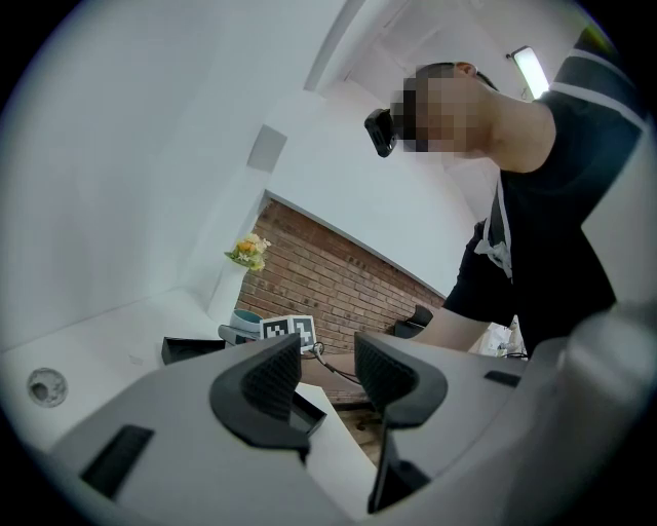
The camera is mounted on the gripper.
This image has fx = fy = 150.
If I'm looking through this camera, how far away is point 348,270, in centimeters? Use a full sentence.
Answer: Point 348,270 lies at roughly 113.8 cm from the camera.
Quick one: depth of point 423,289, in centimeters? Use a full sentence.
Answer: The depth of point 423,289 is 151.3 cm.
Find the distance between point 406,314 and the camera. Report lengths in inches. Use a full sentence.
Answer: Relative to the camera, point 406,314 sits at a depth of 54.9 in.
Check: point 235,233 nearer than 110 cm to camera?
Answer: Yes.
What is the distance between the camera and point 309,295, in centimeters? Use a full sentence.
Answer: The depth of point 309,295 is 101.4 cm.
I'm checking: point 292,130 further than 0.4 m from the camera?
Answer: Yes.
